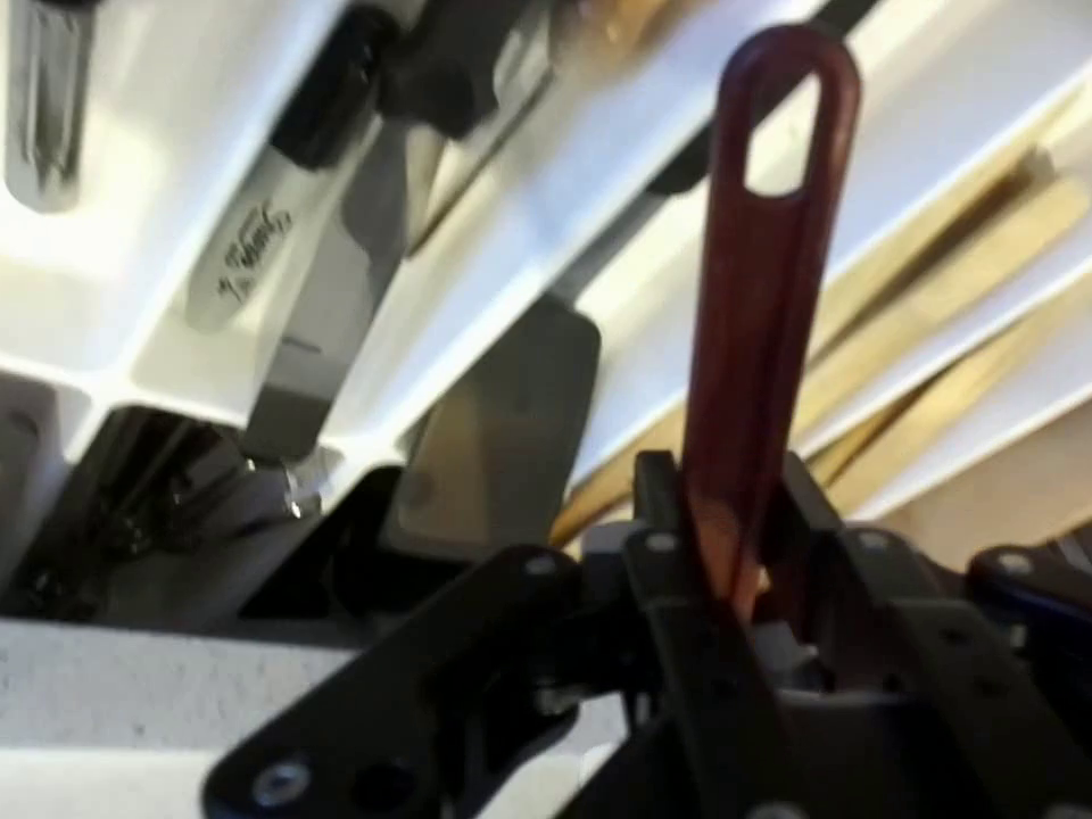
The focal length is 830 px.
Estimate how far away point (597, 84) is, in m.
0.230
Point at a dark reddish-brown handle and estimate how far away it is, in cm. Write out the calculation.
Position in the image: (769, 231)
Opposite edges: (699, 307), (810, 329)
Apparent span = sqrt((810 - 699)^2 + (329 - 307)^2) = 113 px
True span: about 1.7 cm
Distance from the camera = focal length * true span / apparent span = 830 * 1.7 / 113 = 12.5 cm
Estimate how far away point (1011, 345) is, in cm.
35.1
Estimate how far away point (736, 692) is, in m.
0.087
